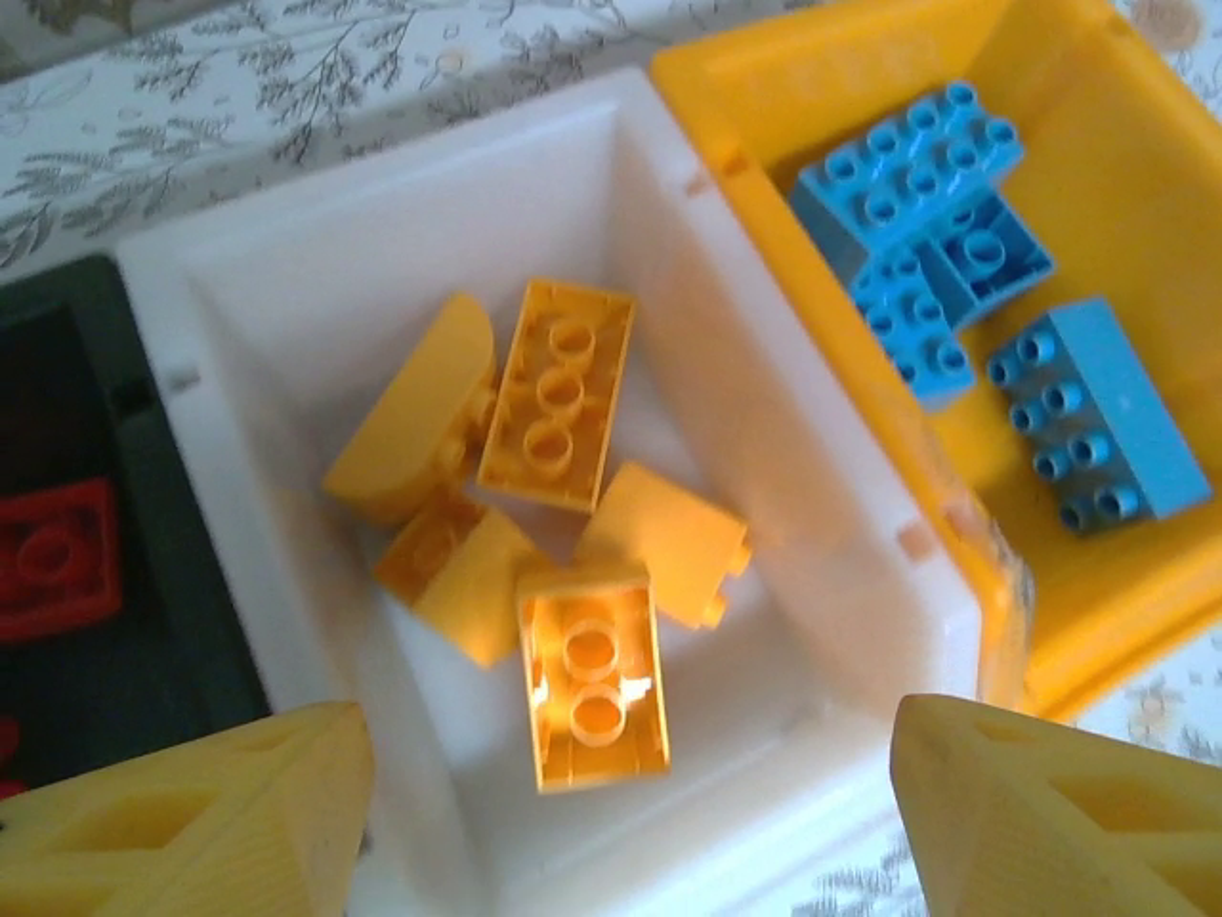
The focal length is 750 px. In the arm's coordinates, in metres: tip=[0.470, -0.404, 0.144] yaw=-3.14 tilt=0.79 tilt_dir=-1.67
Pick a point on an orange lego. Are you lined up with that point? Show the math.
Orange lego: at (592, 679)
Spot straight below the gripper: (594, 725)
Offset right in the image ≈ -0.001 m
Offset up in the image ≈ 0.010 m
Image right, in the arm's axes = (cos(yaw), sin(yaw)) = (cos(-3.14), sin(-3.14)) = (-1.000, -0.002)
Image up, in the arm's axes = (-sin(yaw), cos(yaw)) = (0.002, -1.000)
Move = offset right × image right + offset up × image up = -0.001 × (-1.000, -0.002) + 0.010 × (0.002, -1.000) = (0.001, -0.010) m
Target = tip + move = (0.470, -0.404) + (0.001, -0.010) = (0.471, -0.414) m
Length of the move = √(0.001² + (-0.010)²) = 0.010 m
Lined up (within 0.02 m)? 0.010 < 0.02, so yes
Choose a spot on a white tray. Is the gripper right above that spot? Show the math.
White tray: at (382, 247)
Spot straight below the gripper: (594, 725)
Offset right in the image ≈ -0.053 m
Offset up in the image ≈ 0.109 m
Image right, in the arm's axes = (cos(yaw), sin(yaw)) = (cos(-3.14), sin(-3.14)) = (-1.000, -0.002)
Image up, in the arm's axes = (-sin(yaw), cos(yaw)) = (0.002, -1.000)
Move = offset right × image right + offset up × image up = -0.053 × (-1.000, -0.002) + 0.109 × (0.002, -1.000) = (0.053, -0.109) m
Target = tip + move = (0.470, -0.404) + (0.053, -0.109) = (0.523, -0.513) m
Length of the move = √(0.053² + (-0.109)²) = 0.121 m
Lined up (within 0.02 m)? 0.121 ≥ 0.02, so no
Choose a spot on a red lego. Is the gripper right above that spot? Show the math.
Red lego: at (54, 553)
Spot straight below the gripper: (594, 725)
Offset right in the image ≈ -0.135 m
Offset up in the image ≈ 0.041 m
Image right, in the arm's axes = (cos(yaw), sin(yaw)) = (cos(-3.14), sin(-3.14)) = (-1.000, -0.002)
Image up, in the arm's axes = (-sin(yaw), cos(yaw)) = (0.002, -1.000)
Move = offset right × image right + offset up × image up = -0.135 × (-1.000, -0.002) + 0.041 × (0.002, -1.000) = (0.135, -0.041) m
Target = tip + move = (0.470, -0.404) + (0.135, -0.041) = (0.605, -0.445) m
Length of the move = √(0.135² + (-0.041)²) = 0.141 m
Lined up (within 0.02 m)? 0.141 ≥ 0.02, so no
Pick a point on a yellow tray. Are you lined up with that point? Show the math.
Yellow tray: at (1127, 117)
Spot straight below the gripper: (594, 725)
Offset right in the image ≈ 0.133 m
Offset up in the image ≈ 0.145 m
Image right, in the arm's axes = (cos(yaw), sin(yaw)) = (cos(-3.14), sin(-3.14)) = (-1.000, -0.002)
Image up, in the arm's axes = (-sin(yaw), cos(yaw)) = (0.002, -1.000)
Move = offset right × image right + offset up × image up = 0.133 × (-1.000, -0.002) + 0.145 × (0.002, -1.000) = (-0.133, -0.145) m
Target = tip + move = (0.470, -0.404) + (-0.133, -0.145) = (0.337, -0.549) m
Length of the move = √((-0.133)² + (-0.145)²) = 0.197 m
Lined up (within 0.02 m)? 0.197 ≥ 0.02, so no
